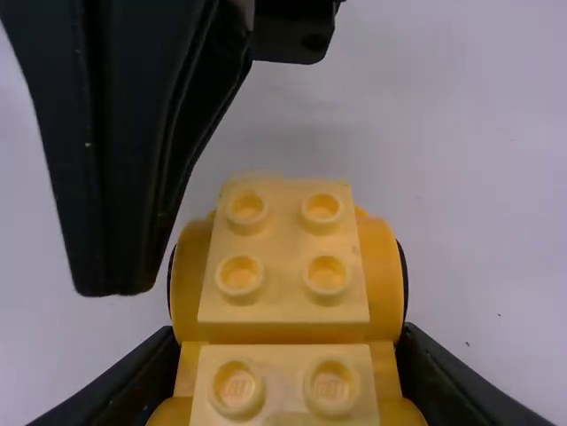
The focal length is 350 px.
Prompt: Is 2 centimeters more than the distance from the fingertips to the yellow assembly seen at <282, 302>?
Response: No.

